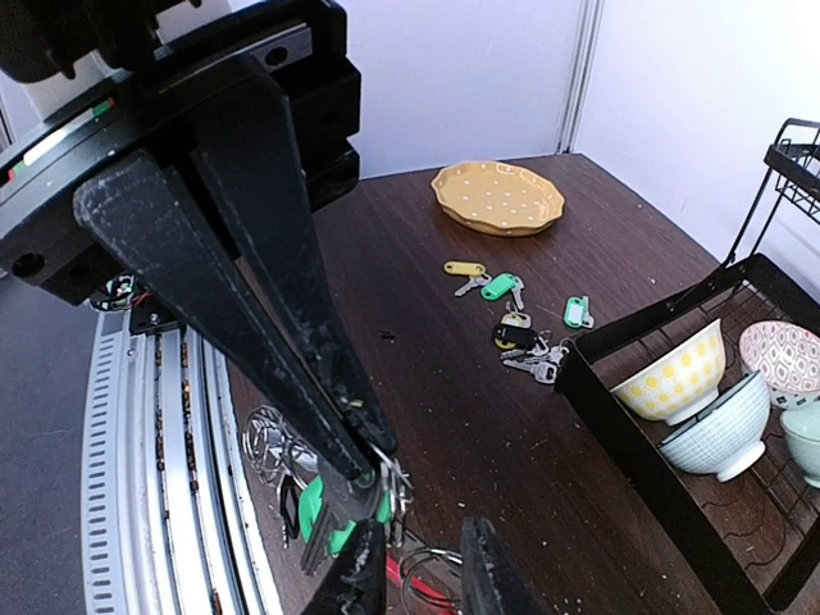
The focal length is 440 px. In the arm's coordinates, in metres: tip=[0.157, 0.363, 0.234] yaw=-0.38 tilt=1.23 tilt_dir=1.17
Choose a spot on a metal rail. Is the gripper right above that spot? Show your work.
Metal rail: pixel (141, 436)
Where the gripper would land: below the picture
Gap right in the picture ≈ -0.239 m
Gap up in the picture ≈ 0.130 m
Picture right, in the arm's axes = (cos(yaw), sin(yaw)) = (cos(-0.38), sin(-0.38)) = (0.929, -0.371)
Picture up, in the arm's axes = (-sin(yaw), cos(yaw)) = (0.371, 0.929)
Move = gap right × picture right + gap up × picture up = -0.239 × (0.929, -0.371) + 0.130 × (0.371, 0.929) = (-0.174, 0.209) m
New position = tip + move = (0.157, 0.363) + (-0.174, 0.209) = (-0.017, 0.572) m
Length of the move = √((-0.174)² + 0.209²) = 0.272 m
Lined up (within 0.02 m)? 0.272 ≥ 0.02, so no
